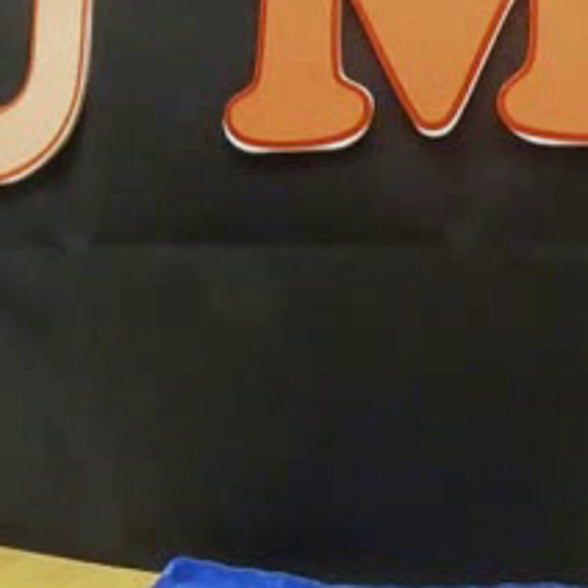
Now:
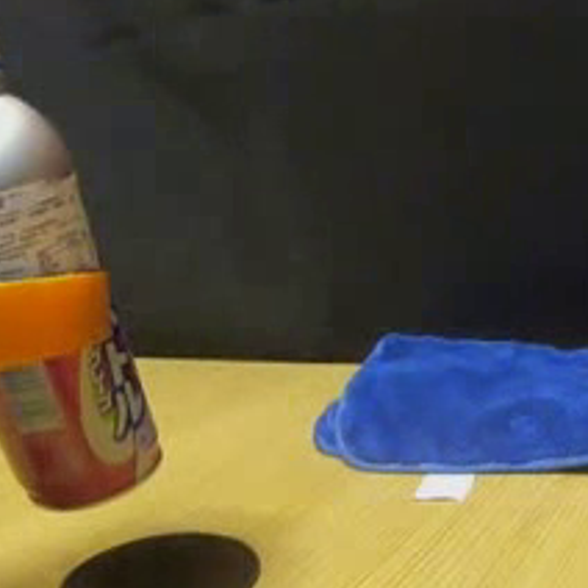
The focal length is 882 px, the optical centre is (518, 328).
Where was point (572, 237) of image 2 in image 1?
[336, 485]
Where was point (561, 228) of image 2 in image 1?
[327, 477]
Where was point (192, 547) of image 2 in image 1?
out of view
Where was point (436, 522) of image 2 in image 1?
out of view
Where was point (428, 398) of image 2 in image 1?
out of view
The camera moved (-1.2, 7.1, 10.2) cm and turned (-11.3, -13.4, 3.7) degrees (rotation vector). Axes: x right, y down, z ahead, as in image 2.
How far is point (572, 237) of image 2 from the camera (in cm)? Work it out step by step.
In image 1: (336, 485)
Lens distortion: too large to triangulate
Depth by eye: about 54.5 cm
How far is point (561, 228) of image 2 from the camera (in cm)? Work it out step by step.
In image 1: (327, 477)
Lens distortion: too large to triangulate
Depth by eye: about 54.5 cm
